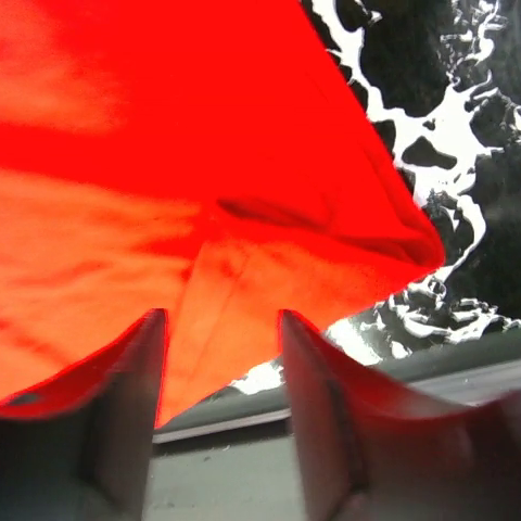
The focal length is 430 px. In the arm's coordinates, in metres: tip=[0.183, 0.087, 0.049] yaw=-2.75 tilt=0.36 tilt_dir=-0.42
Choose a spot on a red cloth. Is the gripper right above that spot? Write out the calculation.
Red cloth: at (93, 163)
Spot straight below the gripper: (247, 254)
Gap right in the image: about -0.064 m
Gap up in the image: about 0.036 m
Image right, in the arm's axes = (cos(yaw), sin(yaw)) = (cos(-2.75), sin(-2.75)) = (-0.924, -0.382)
Image up, in the arm's axes = (-sin(yaw), cos(yaw)) = (0.382, -0.924)
Move = gap right * image right + gap up * image up = -0.064 * (-0.924, -0.382) + 0.036 * (0.382, -0.924) = (0.073, -0.009) m
Target = tip + move = (0.183, 0.087) + (0.073, -0.009) = (0.256, 0.078) m
Distance to move = sqrt(0.073^2 + (-0.009)^2) = 0.074 m
Lined up (within 0.02 m)? 0.074 >= 0.02, so no
